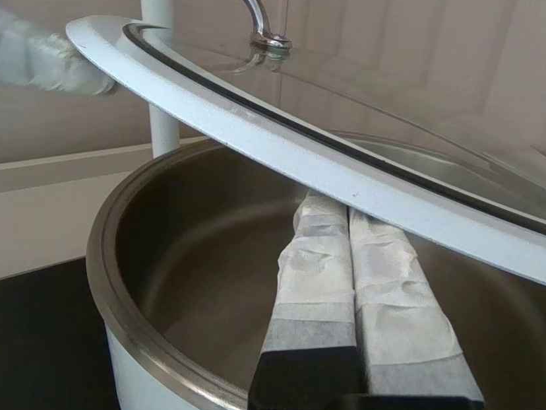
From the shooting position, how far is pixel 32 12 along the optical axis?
498mm

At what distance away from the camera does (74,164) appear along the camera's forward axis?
53.9 centimetres

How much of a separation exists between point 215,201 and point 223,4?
358mm

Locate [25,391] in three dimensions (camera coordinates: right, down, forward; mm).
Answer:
(-155, 117, 281)

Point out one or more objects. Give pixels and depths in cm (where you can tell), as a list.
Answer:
- lid (361, 182)
- pot (183, 249): 35.9 cm

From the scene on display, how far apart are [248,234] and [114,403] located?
0.17 meters

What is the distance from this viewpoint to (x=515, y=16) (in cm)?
37.0

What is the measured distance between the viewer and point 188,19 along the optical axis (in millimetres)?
587

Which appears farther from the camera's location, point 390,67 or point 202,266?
point 390,67

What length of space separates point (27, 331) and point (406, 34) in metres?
0.47

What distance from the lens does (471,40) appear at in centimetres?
41.4

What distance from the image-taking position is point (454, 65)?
436 millimetres

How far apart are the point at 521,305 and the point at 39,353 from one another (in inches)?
12.90

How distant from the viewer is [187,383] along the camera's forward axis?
15.4 cm

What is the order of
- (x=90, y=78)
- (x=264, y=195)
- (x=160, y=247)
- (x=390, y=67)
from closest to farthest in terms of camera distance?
(x=90, y=78) → (x=160, y=247) → (x=264, y=195) → (x=390, y=67)

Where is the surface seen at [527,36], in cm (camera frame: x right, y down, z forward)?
(23.2, -15.3, 36.5)

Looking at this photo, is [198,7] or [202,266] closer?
[202,266]

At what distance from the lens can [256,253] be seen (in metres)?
0.39
